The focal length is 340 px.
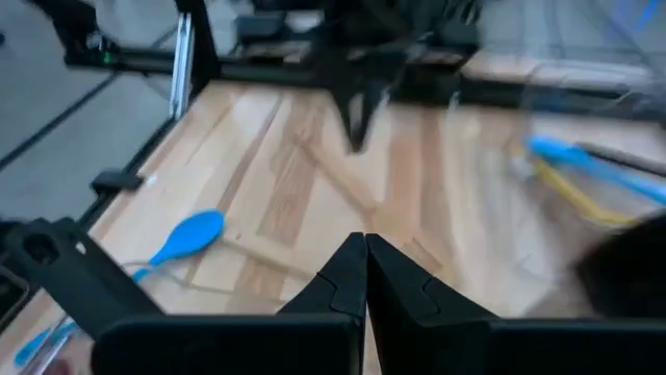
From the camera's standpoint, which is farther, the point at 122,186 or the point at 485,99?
the point at 485,99

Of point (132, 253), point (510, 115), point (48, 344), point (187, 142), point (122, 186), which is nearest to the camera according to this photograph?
point (48, 344)

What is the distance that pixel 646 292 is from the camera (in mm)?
115

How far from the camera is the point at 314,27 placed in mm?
247

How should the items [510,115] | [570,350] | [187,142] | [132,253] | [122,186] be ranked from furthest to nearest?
[510,115], [187,142], [122,186], [132,253], [570,350]

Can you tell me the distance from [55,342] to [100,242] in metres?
0.10

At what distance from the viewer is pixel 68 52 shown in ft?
1.97

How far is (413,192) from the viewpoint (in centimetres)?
41.3

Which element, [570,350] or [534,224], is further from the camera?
[534,224]

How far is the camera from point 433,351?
0.05 meters

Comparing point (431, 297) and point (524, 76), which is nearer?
point (431, 297)

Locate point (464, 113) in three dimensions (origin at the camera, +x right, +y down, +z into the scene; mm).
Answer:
(205, -117, 527)

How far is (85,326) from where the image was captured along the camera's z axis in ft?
0.60

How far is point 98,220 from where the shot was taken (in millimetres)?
384

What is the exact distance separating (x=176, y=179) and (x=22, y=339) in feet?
0.68

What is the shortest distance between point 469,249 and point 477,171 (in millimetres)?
126

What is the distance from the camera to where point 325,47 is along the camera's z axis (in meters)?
0.24

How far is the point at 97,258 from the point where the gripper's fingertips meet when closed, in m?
0.18

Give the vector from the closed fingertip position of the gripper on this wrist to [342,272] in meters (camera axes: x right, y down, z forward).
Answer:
(-0.008, 0.000, -0.034)

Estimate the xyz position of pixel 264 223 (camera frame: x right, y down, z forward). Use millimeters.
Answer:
(-77, 39, 380)

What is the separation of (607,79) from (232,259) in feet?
2.11

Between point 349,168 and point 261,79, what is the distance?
256 mm

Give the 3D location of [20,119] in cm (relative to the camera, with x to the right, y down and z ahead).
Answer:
(-165.6, -36.5, 177.6)

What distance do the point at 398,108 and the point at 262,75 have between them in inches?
9.34

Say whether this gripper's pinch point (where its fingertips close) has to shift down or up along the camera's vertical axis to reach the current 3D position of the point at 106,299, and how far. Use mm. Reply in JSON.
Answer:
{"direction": "down", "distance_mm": 44}

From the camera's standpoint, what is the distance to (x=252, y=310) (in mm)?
312

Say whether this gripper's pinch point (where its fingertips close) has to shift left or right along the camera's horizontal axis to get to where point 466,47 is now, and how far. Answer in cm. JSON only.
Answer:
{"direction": "right", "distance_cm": 8.8}
